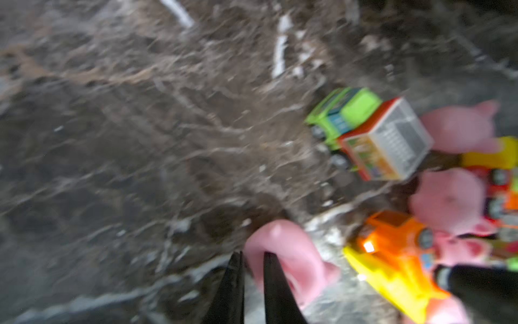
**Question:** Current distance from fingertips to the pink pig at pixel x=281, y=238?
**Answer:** It measures 0.022 meters.

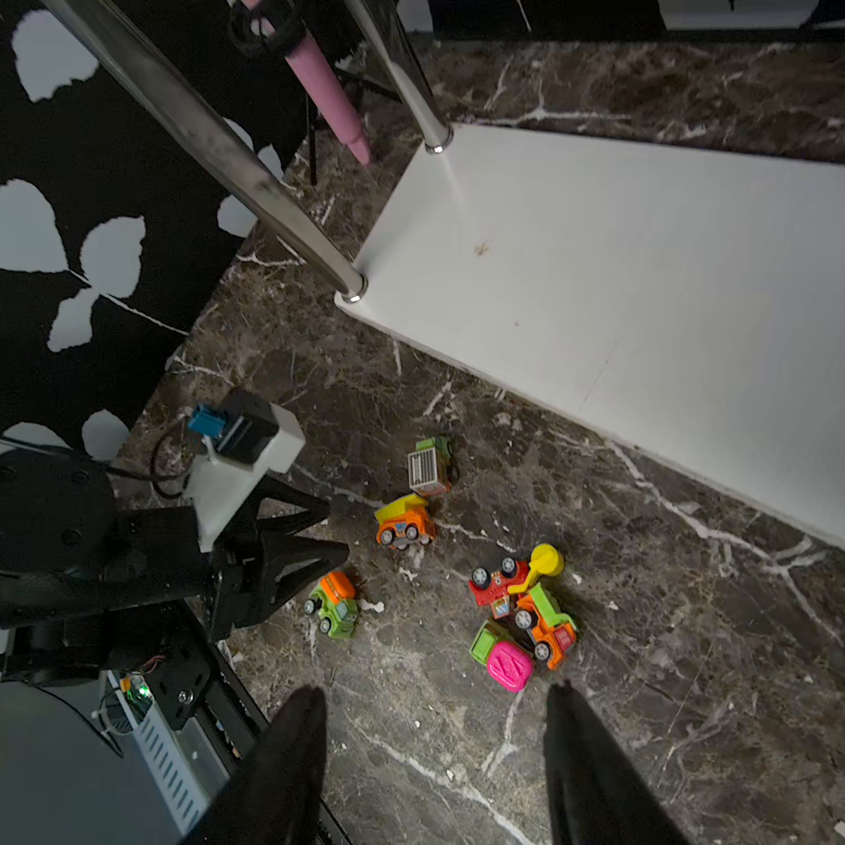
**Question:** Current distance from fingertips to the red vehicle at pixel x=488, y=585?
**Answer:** It measures 0.268 meters.

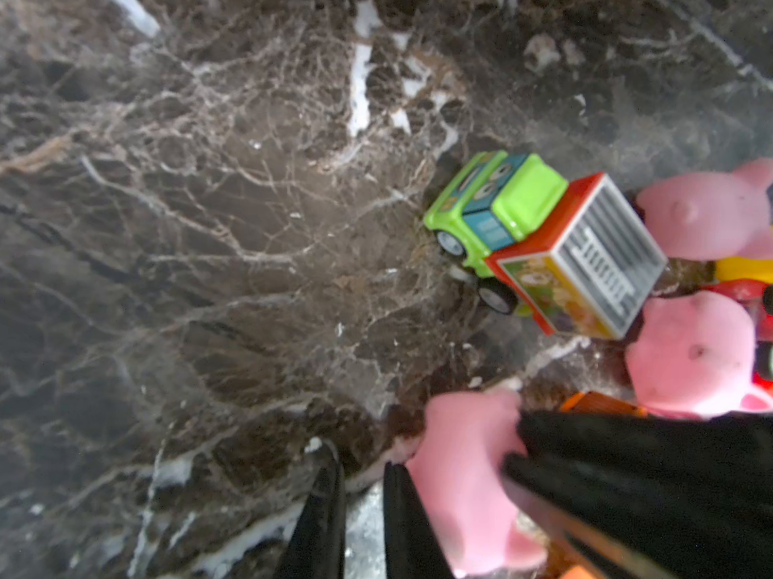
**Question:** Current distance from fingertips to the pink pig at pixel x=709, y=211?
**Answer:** It measures 0.140 meters.

